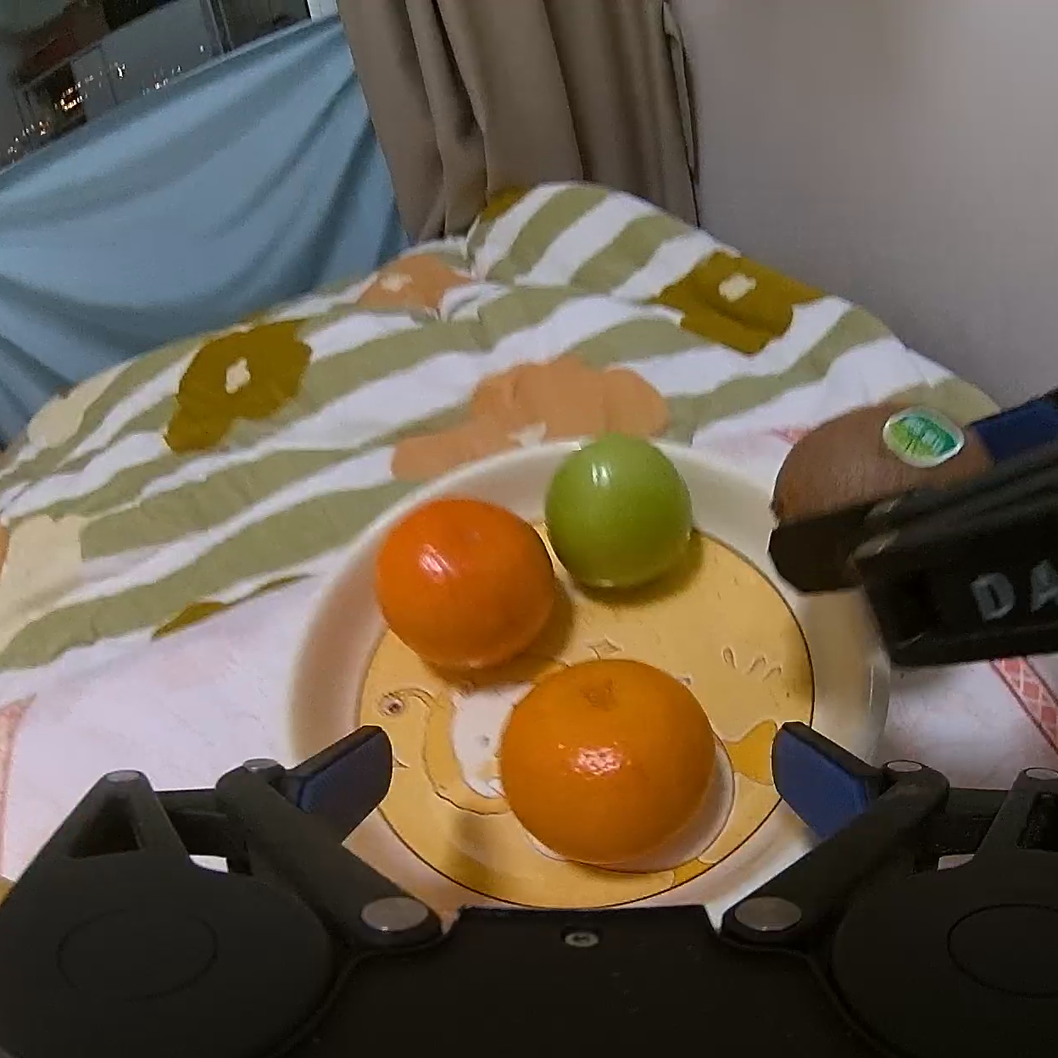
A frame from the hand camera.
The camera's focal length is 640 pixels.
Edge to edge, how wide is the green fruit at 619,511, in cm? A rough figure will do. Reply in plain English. The estimated width of the green fruit at 619,511 is 5 centimeters.
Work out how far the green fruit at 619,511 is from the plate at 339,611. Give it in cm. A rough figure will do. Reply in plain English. The vector from the green fruit at 619,511 to the plate at 339,611 has a length of 11 centimeters.
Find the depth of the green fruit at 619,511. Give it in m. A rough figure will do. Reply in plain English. The distance between the lens and the green fruit at 619,511 is 0.22 meters.
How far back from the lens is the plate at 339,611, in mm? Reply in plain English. The plate at 339,611 sits 227 millimeters from the camera.
